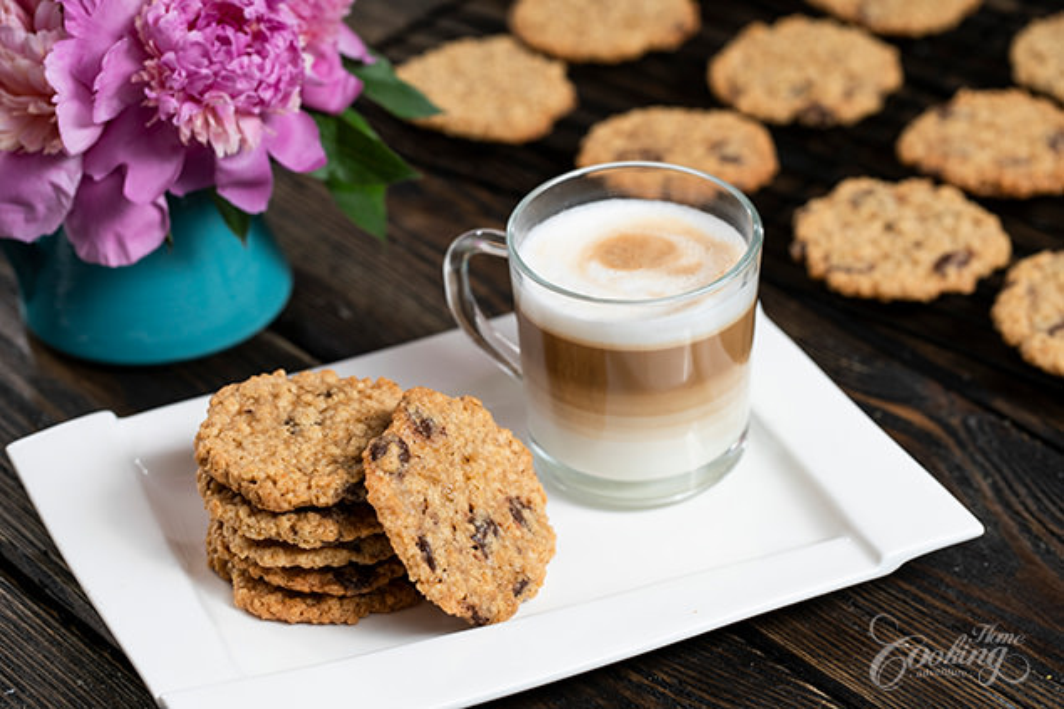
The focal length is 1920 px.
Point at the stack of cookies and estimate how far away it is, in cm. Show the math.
Pixel: (367, 501)
Edges: (200, 468), (552, 538)
Size in the image = √((552 − 200)² + (538 − 468)²) = 359 px
Real size ≈ 10.5 cm
Depth = focal length × real size / size in the image = 1920 × 10.5 / 359 = 56.2 cm
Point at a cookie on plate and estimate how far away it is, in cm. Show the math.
Pixel: (459, 505)
Edges: (408, 391), (511, 614)
Size in the image = √((511 − 408)² + (614 − 391)²) = 246 px
Real size ≈ 7.2 cm
Depth = focal length × real size / size in the image = 1920 × 7.2 / 246 = 56.2 cm
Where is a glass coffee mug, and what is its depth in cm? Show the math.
Pixel: (625, 327)
Edges: (605, 166), (649, 505)
Size in the image = √((649 − 605)² + (505 − 166)²) = 342 px
Real size ≈ 10.6 cm
Depth = focal length × real size / size in the image = 1920 × 10.6 / 342 = 59.5 cm
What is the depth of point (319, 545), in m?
0.544
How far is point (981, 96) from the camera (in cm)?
82.4
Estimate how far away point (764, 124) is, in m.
0.831
